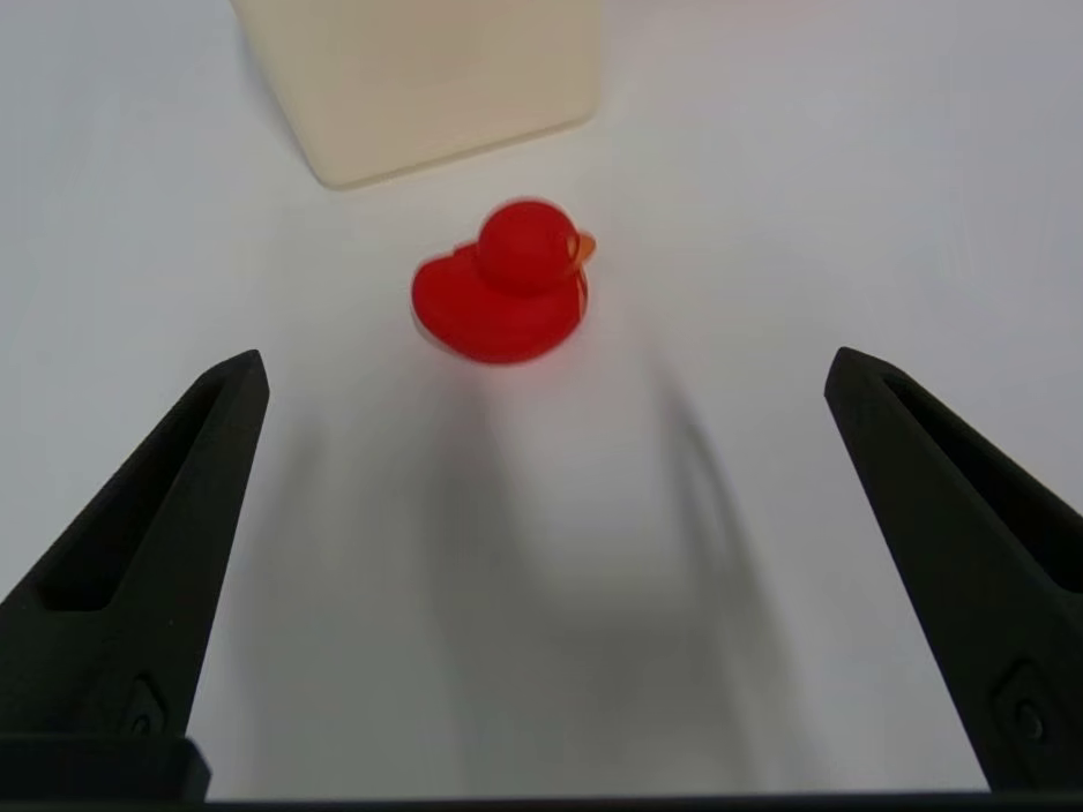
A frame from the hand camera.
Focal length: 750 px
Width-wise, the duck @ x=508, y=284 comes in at 5.3cm.
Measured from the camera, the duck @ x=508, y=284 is 21.0cm away.
